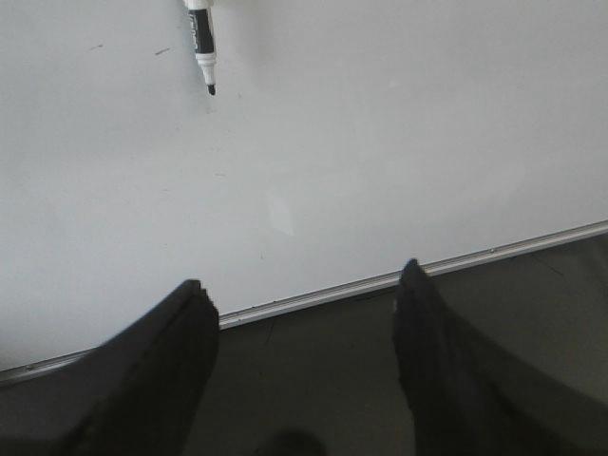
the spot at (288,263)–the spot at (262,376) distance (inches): 29.4
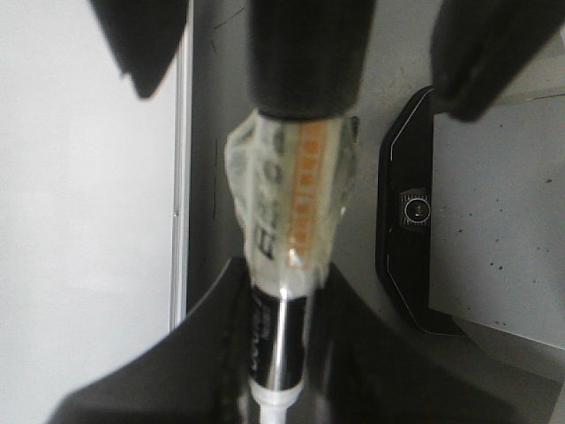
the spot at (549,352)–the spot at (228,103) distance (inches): 32.9
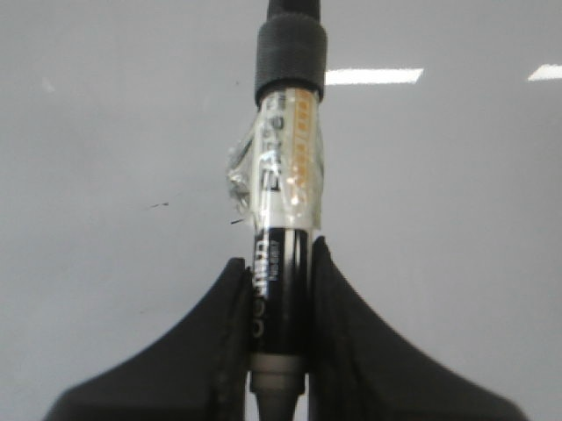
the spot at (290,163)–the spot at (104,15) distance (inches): 6.6
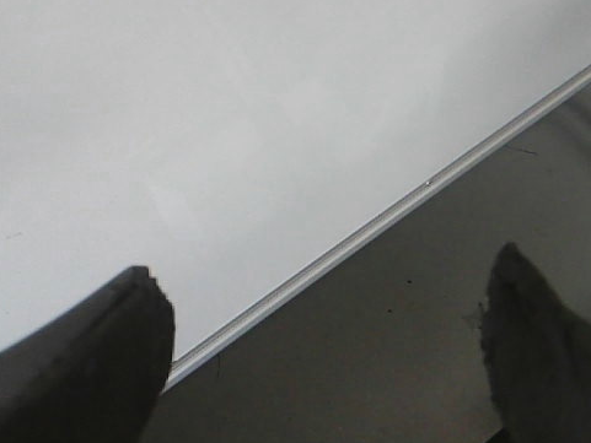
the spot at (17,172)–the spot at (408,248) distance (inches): 36.4
